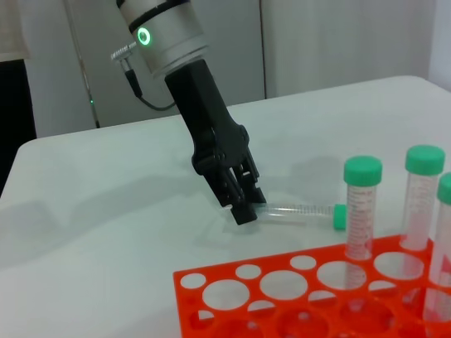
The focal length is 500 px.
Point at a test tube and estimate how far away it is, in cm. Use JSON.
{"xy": [424, 165], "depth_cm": 29.6}
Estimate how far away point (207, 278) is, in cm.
34.2
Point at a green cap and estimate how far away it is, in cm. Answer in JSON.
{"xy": [363, 170], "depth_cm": 29.4}
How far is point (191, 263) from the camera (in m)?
0.449
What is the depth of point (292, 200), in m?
0.524
